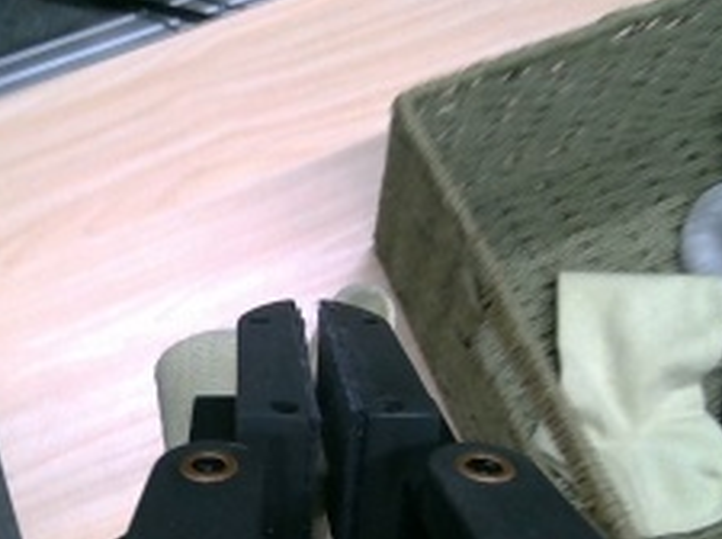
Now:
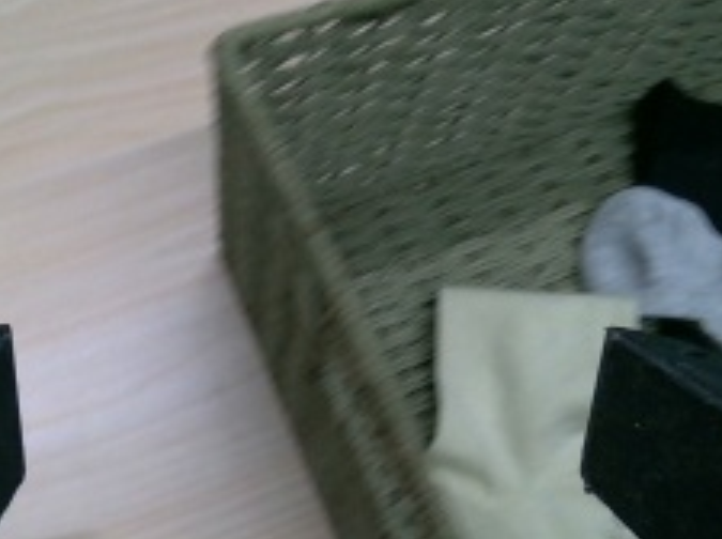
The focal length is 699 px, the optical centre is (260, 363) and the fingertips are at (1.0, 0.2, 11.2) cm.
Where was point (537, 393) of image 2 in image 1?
[643, 355]
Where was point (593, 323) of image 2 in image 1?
[690, 298]
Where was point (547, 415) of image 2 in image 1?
[652, 373]
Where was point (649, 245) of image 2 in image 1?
out of view
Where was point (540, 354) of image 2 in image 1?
[645, 324]
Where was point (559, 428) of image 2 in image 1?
[663, 383]
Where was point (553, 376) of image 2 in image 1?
[657, 342]
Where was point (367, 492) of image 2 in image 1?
[511, 429]
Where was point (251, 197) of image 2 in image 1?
[418, 210]
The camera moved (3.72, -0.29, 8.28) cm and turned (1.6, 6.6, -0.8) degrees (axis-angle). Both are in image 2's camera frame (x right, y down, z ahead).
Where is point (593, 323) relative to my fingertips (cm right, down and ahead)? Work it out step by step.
Match in image 1: (690, 298)
Lens distortion: small
Without the rotation = (690, 298) rotated by (-1.6, -6.6, 0.8) degrees = (586, 326)
Parallax in x = 586 - 593 = -7 px, too small to triangulate
Estimated depth ~ 28.3 cm
Right of the camera = (x - centre x) * depth / focal length = (593 - 260) * 28.3 / 699 = 13.5 cm
Down from the camera = (y - centre y) * depth / focal length = (323 - 363) * 28.3 / 699 = -1.6 cm
From the fingertips = (right, down, depth) - fingertips = (13.5, -1.6, 28.3) - (1.0, 0.2, 11.2) = (12.5, -1.8, 17.1) cm
If I closed now, would that point be between the fingertips? no
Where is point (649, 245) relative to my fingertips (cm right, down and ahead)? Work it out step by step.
Match in image 1: out of view, so can't triangulate
Estimated depth ~ 29.2 cm
Right of the camera ~ 16.4 cm
Down from the camera ~ -5.0 cm
From the fingertips = (right, down, depth) - fingertips = (16.4, -5.0, 29.2) - (1.0, 0.2, 11.2) = (15.4, -5.2, 18.0) cm
If I closed now, would that point be between the fingertips? no
